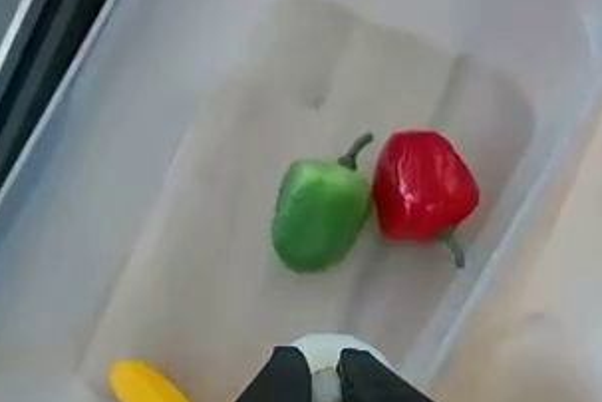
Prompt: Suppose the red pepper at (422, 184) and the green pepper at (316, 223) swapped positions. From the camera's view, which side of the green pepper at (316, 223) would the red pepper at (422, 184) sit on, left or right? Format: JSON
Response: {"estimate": "left"}

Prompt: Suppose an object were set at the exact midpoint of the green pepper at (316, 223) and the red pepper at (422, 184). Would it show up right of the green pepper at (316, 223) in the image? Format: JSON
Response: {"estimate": "yes"}

